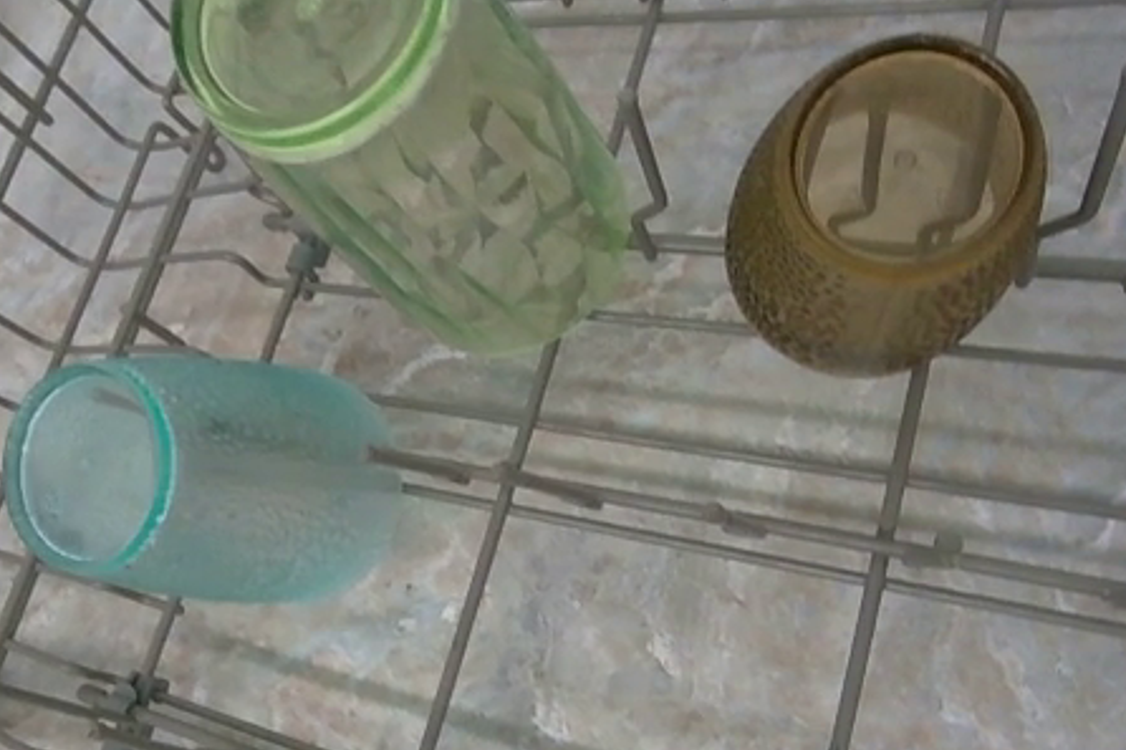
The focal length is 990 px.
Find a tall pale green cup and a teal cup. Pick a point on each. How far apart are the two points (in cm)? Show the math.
Tall pale green cup: at (390, 112), depth ≈ 19.6 cm
Teal cup: at (200, 481), depth ≈ 24.2 cm
Difference across the image ≈ 8.8 cm
Depth difference = 24.2 - 19.6 = 4.6 cm
Total distance = √(difference across the image² + depth difference²) = √(8.8² + 4.6²) = 9.9 cm
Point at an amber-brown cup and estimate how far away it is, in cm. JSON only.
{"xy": [884, 203], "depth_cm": 19.7}
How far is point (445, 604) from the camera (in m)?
0.338
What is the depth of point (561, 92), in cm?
23.8
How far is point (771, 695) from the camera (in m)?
0.288
